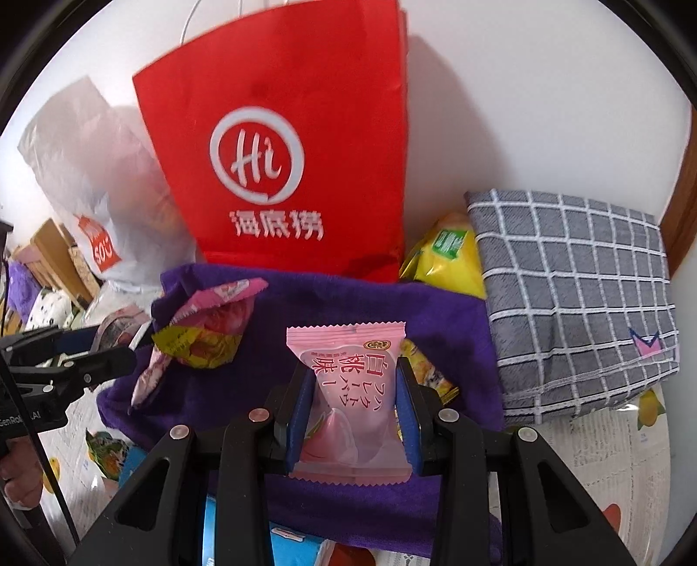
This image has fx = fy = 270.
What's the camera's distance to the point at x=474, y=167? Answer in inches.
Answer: ~10.1 in
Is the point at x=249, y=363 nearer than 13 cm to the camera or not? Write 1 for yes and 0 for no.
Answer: 0
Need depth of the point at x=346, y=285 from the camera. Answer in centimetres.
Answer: ~24.7 cm
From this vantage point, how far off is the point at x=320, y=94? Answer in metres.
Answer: ~0.135 m
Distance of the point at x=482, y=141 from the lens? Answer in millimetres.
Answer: ~232 mm
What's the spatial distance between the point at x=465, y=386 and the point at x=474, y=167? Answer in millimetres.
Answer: ~231 mm
